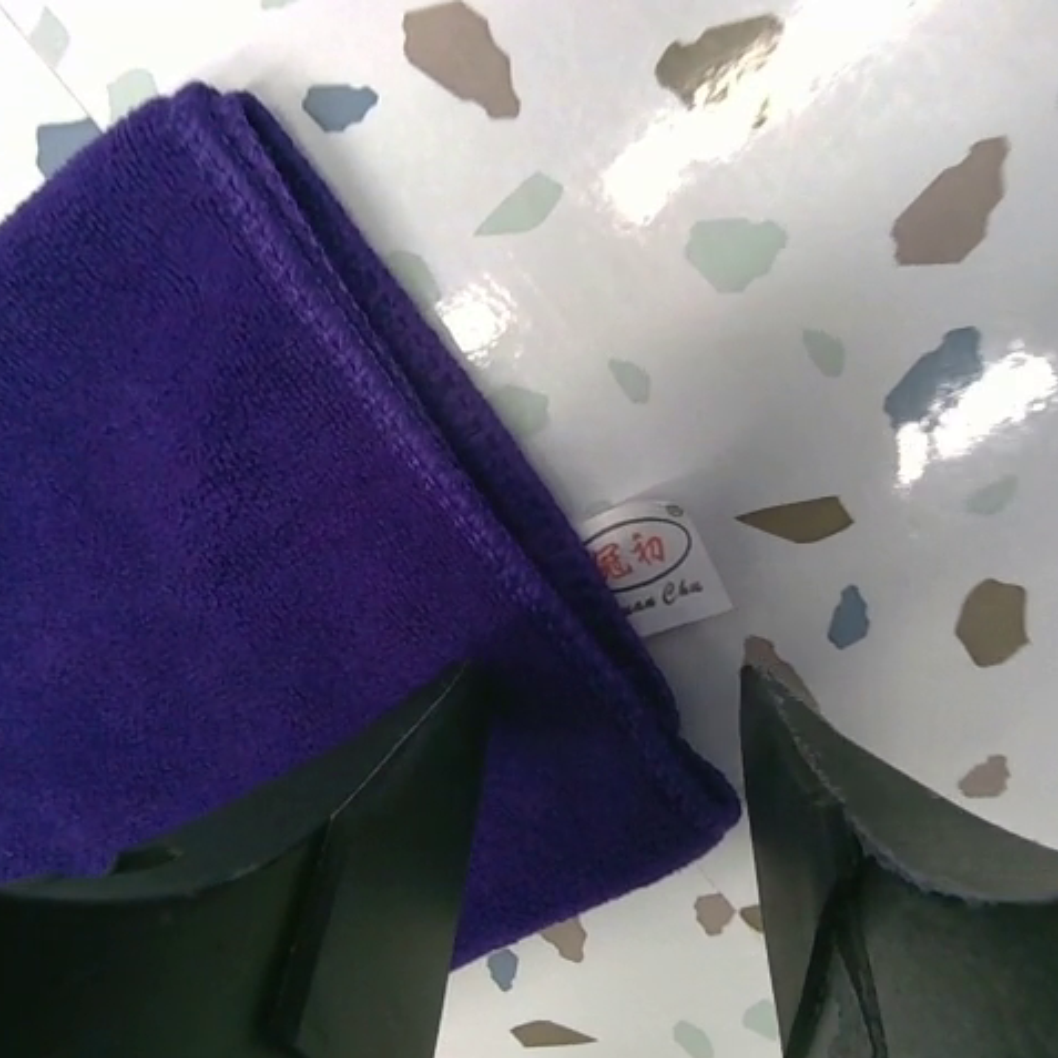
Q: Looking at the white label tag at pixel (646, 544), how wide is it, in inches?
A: 0.7 inches
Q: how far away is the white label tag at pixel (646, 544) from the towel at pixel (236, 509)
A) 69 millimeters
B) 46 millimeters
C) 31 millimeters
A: A)
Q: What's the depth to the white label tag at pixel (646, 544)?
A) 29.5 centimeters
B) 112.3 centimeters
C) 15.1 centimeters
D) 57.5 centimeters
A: C)
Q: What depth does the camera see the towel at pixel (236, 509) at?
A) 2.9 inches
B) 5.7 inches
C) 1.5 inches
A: B)
